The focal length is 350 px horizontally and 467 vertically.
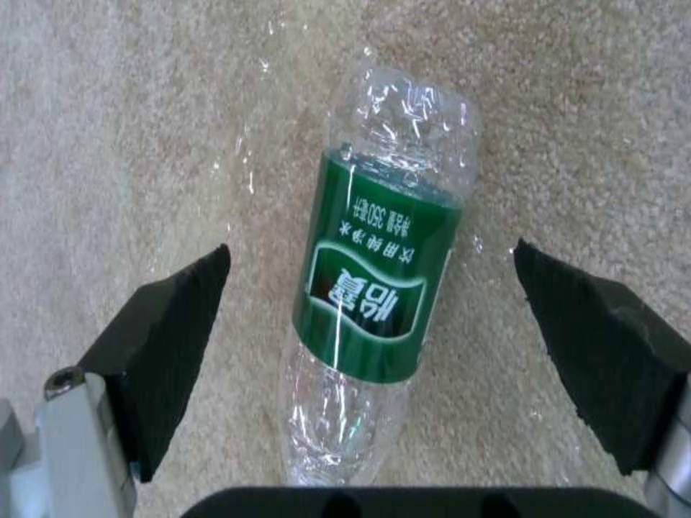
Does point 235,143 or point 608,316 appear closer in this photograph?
point 608,316

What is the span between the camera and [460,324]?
0.563ft

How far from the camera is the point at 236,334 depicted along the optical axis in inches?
9.48

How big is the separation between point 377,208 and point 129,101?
258mm

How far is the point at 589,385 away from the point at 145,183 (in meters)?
0.30

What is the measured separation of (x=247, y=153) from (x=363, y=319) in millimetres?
139

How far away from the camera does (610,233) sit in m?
0.14

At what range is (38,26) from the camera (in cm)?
33.5

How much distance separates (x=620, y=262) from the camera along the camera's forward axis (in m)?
0.14

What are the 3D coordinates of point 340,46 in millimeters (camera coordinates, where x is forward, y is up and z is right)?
(194, 89, -3)

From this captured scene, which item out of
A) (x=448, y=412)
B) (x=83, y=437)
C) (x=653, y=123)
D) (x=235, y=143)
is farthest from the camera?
(x=235, y=143)

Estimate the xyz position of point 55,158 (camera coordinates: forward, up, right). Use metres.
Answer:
(0.334, 0.073, -0.277)

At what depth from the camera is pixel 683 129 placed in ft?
0.43

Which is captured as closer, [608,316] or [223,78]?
[608,316]

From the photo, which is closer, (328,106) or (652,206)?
(652,206)

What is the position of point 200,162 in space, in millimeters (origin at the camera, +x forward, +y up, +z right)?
(250, 52, -103)

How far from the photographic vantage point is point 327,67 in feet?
0.65

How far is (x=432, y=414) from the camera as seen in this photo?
0.18 metres

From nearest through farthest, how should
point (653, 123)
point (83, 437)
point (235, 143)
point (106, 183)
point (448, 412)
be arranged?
1. point (83, 437)
2. point (653, 123)
3. point (448, 412)
4. point (235, 143)
5. point (106, 183)

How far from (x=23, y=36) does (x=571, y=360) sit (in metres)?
0.49

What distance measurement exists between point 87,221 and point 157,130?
0.11 m

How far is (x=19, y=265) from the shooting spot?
0.38 metres

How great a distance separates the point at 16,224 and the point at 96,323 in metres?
0.15
